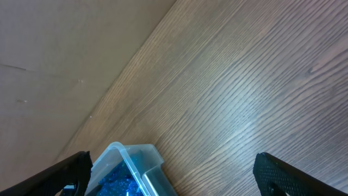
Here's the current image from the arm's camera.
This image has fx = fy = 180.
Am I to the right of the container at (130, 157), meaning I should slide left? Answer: yes
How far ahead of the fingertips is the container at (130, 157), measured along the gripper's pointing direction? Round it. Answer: 21 cm in the pointing direction.
